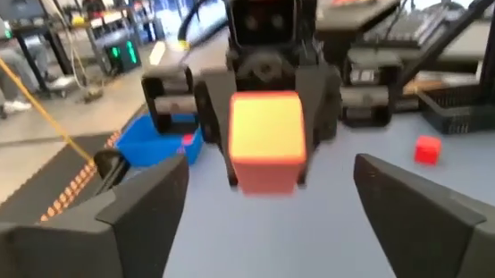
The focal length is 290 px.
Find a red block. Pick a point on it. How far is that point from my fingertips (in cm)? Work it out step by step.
Where the fingertips would meet: pixel (270, 170), depth ≈ 11.0 cm
Red block: pixel (429, 144), depth ≈ 43.9 cm
Forward = object depth − fingertip depth = 43.9 − 11.0 = 32.9 cm
Right of the fingertips ≈ 27.4 cm
Down from the fingertips ≈ 1.8 cm
Total distance = √(forward² + right² + down²) = √(32.9² + 27.4² + 1.8²) = 42.9 cm
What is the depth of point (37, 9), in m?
3.930
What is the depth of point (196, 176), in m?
0.508
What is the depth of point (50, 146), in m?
2.667
